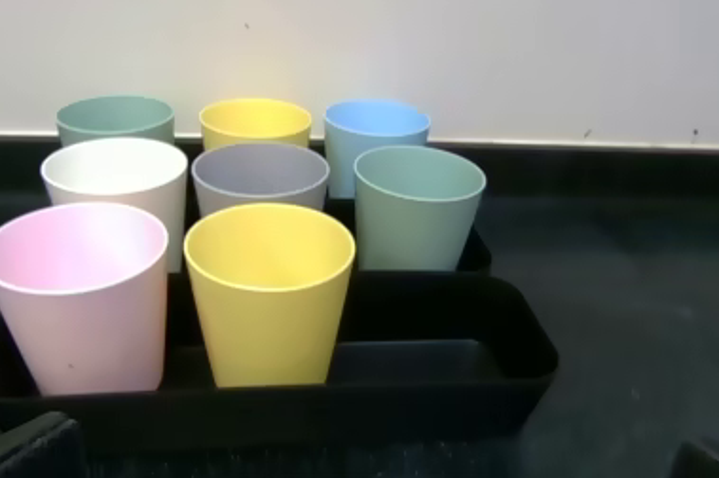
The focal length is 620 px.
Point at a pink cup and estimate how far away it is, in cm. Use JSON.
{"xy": [76, 296], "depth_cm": 24.7}
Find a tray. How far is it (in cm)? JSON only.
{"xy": [319, 406], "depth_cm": 28.8}
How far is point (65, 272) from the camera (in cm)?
30.8
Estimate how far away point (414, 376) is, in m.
0.35
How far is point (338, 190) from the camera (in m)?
0.45
